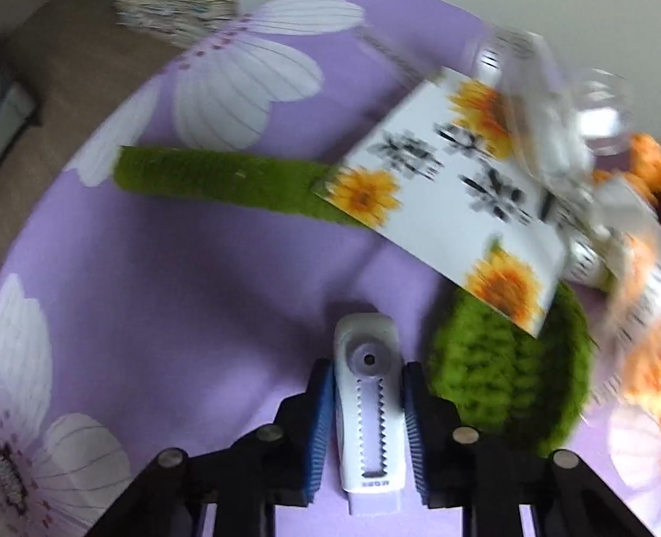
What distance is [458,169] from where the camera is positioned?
0.384 feet

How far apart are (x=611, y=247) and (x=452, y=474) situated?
0.092 m

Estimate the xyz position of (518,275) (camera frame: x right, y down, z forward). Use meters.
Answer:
(0.064, 0.002, 0.100)

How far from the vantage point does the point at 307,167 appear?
0.122 m

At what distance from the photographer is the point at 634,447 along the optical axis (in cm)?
11.0

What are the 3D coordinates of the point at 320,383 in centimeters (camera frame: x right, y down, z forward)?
(-0.4, 3.7, 10.3)

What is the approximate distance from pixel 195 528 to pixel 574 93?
0.193 metres

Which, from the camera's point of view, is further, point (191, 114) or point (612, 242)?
point (191, 114)

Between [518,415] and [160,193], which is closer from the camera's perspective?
[518,415]

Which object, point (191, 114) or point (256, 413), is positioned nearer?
point (256, 413)

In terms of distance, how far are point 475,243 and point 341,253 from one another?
55mm

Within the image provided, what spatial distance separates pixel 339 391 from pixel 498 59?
149 millimetres

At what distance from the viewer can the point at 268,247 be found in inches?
5.43

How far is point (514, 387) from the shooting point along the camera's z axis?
0.351ft

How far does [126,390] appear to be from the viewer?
0.119 meters

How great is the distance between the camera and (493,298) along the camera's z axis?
0.322 feet

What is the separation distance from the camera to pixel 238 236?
13.9 cm

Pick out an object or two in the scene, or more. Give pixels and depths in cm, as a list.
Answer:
- purple flowered tablecloth (180, 302): 13.1 cm
- stem (219, 185): 12.6 cm
- small white slider eraser (370, 421): 10.9 cm
- green leaf (511, 383): 10.8 cm
- printed card (452, 193): 11.3 cm
